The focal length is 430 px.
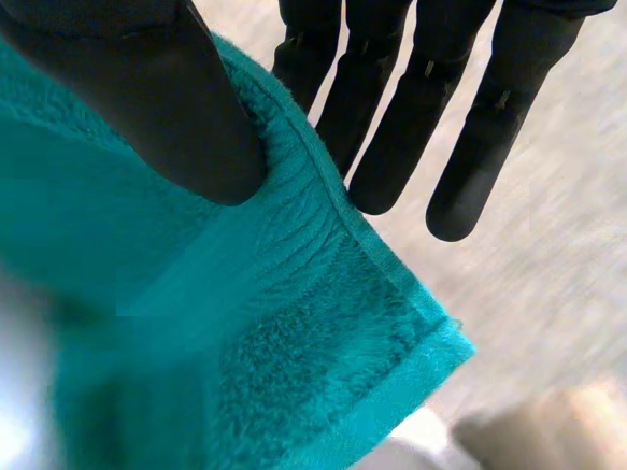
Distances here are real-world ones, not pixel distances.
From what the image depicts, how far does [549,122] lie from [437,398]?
1.328 feet

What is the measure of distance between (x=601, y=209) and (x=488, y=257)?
0.15m

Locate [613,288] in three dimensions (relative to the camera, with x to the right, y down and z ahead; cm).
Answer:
(37.9, 6.8, 52.7)

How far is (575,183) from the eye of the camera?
530 mm

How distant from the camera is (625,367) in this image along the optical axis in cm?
53.1

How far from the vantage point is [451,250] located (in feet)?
1.90

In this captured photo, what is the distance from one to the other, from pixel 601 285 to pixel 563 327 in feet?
0.23

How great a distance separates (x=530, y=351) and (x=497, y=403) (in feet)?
0.28

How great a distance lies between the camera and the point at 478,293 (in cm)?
57.6

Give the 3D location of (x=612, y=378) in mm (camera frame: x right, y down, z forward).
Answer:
(383, 183, 536)

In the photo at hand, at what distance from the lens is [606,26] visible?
1.654ft

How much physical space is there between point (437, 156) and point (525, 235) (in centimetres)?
15.5

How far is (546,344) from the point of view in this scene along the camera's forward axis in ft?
1.82

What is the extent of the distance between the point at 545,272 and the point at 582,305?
0.200ft

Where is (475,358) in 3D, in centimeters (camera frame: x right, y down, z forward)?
(22.5, 17.1, 58.6)

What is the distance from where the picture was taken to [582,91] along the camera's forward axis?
518 millimetres

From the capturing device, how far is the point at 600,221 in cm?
52.5

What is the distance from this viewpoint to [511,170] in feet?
1.80
